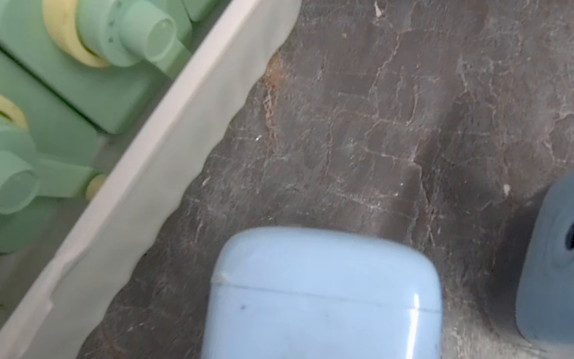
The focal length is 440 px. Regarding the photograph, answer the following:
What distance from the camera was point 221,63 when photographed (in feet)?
0.44

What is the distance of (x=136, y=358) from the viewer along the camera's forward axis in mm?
166

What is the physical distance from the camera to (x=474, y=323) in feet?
0.52

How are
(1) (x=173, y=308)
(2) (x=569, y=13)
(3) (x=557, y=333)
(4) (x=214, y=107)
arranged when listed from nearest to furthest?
1. (3) (x=557, y=333)
2. (4) (x=214, y=107)
3. (1) (x=173, y=308)
4. (2) (x=569, y=13)

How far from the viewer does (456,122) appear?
0.18 meters

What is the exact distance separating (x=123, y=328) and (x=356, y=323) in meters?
0.11

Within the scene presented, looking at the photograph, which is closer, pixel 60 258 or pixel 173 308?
pixel 60 258

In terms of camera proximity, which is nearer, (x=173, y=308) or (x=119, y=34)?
(x=119, y=34)

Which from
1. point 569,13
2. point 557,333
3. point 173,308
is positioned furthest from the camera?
point 569,13

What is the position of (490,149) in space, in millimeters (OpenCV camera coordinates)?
(88, -12, 178)

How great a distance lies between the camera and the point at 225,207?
0.589 feet

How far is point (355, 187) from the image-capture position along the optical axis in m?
0.18

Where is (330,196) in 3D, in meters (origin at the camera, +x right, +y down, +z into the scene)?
(0.019, 0.007, 0.178)

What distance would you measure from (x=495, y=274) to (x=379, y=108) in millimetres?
80

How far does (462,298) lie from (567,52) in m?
0.12

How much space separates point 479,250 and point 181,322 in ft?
0.39

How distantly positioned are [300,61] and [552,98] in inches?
4.40

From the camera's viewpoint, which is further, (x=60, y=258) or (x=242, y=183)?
(x=242, y=183)

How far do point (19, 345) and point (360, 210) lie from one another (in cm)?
11.7

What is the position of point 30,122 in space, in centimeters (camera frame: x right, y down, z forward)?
(-7.6, -1.5, 14.1)

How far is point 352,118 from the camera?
18.6 centimetres

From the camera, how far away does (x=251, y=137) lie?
7.35 inches

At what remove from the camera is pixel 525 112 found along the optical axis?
18.1 cm
